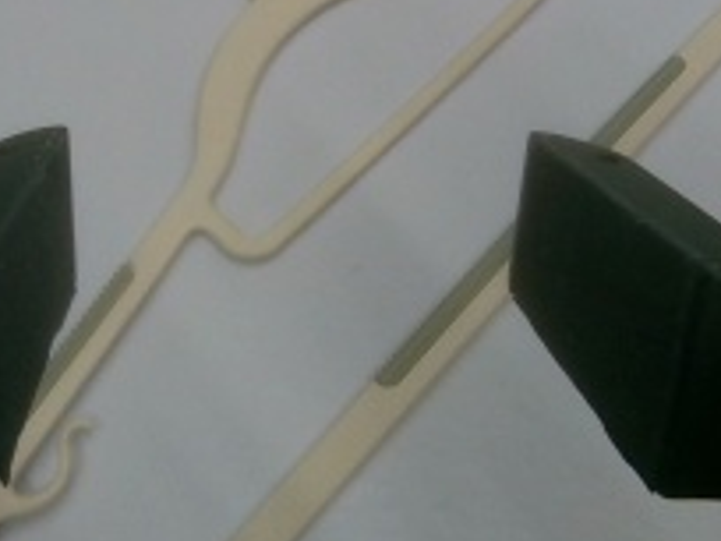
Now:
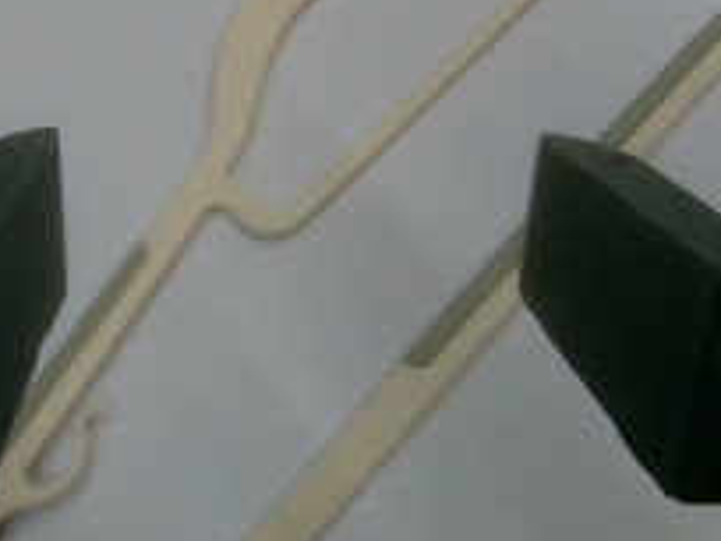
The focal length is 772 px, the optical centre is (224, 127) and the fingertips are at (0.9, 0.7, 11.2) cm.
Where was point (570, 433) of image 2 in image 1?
[531, 446]
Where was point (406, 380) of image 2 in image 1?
[376, 397]
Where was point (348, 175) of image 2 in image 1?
[325, 201]
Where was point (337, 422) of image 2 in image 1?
[309, 438]
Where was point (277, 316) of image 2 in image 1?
[255, 336]
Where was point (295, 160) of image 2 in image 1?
[275, 187]
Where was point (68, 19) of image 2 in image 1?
[60, 46]
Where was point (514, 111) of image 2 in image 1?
[486, 139]
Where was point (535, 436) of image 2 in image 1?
[499, 449]
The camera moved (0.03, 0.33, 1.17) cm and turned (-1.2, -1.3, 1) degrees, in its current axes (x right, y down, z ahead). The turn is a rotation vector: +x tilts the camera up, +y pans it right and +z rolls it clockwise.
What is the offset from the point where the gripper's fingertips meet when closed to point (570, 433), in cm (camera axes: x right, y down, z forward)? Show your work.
Match in image 1: (531, 446)
Lens distortion: small, but the parallax is too slight for a reliable depth
Depth by eye ~ 18.6 cm
Right of the camera = (x - centre x) * depth / focal length = (570 - 224) * 18.6 / 772 = 8.3 cm
Down from the camera = (y - centre y) * depth / focal length = (433 - 127) * 18.6 / 772 = 7.4 cm
From the fingertips = (right, down, depth) - fingertips = (8.3, 7.4, 18.6) - (0.9, 0.7, 11.2) = (7.4, 6.7, 7.4) cm
If I closed now, would that point be between the fingertips? no
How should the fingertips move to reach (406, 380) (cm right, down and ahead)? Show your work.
Match in image 1: (376, 397)
Lens distortion: small
Corrected for the turn = (376, 397) rotated by (1.2, 1.3, -1) degrees = (398, 377)
Parallax in x = 398 - 406 = -8 px, too small to triangulate
Depth by eye ~ 19.4 cm
Right of the camera = (x - centre x) * depth / focal length = (406 - 224) * 19.4 / 772 = 4.6 cm
Down from the camera = (y - centre y) * depth / focal length = (380 - 127) * 19.4 / 772 = 6.4 cm
From the fingertips = (right, down, depth) - fingertips = (4.6, 6.4, 19.4) - (0.9, 0.7, 11.2) = (3.7, 5.7, 8.2) cm
If I closed now, would that point be between the fingertips? no
